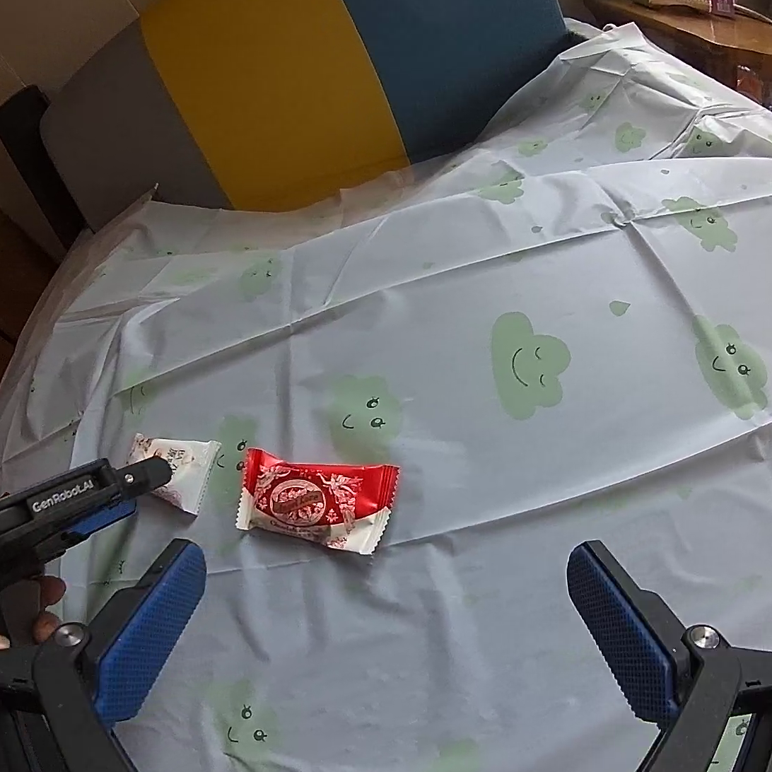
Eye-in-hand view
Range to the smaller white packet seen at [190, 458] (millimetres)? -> Approx. 268 millimetres
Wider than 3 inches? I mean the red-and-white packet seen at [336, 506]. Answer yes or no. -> No
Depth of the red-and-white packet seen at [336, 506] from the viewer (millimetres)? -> Approx. 217 millimetres
